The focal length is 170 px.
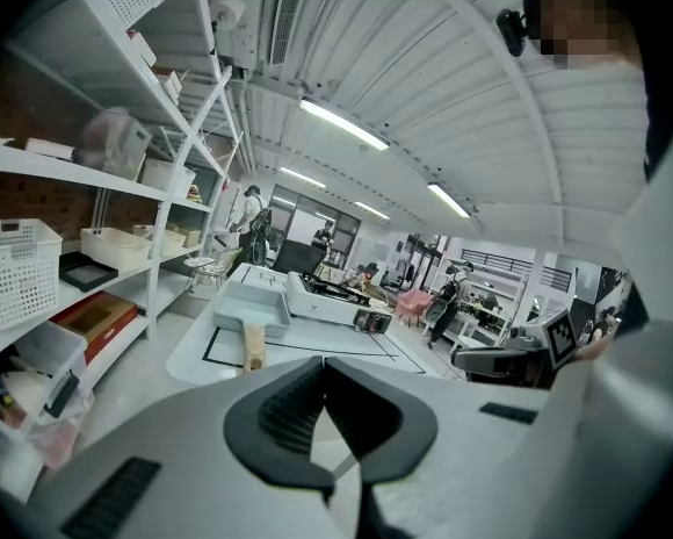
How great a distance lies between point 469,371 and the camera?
0.592 ft

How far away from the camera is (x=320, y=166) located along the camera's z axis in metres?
3.982

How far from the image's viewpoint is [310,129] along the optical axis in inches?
104.38

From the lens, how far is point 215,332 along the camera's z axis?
0.881 ft

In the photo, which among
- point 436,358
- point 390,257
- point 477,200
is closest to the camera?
point 436,358

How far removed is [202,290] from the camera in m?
1.884

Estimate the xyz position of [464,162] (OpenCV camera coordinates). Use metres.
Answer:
(1.950, -1.621, 2.110)

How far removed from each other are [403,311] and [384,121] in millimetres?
3770

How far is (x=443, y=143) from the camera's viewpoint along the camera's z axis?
1960mm

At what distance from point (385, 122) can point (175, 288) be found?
3.253m

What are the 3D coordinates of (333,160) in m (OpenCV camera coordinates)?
(-0.041, -2.493, 3.666)

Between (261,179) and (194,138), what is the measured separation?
14.658ft

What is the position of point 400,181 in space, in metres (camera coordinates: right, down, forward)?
(1.425, -1.922, 3.541)

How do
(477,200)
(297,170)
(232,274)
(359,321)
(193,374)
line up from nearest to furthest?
(193,374), (359,321), (232,274), (477,200), (297,170)

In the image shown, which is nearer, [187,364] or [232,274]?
[187,364]

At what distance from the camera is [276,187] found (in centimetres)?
469.9

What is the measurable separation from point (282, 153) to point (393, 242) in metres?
3.914

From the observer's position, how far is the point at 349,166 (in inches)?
145.43

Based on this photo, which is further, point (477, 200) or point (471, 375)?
point (477, 200)

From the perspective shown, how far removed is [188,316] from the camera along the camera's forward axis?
4.311ft

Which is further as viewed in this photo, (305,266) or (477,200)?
(477,200)

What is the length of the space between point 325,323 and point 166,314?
1685 mm

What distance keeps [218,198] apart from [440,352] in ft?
13.473
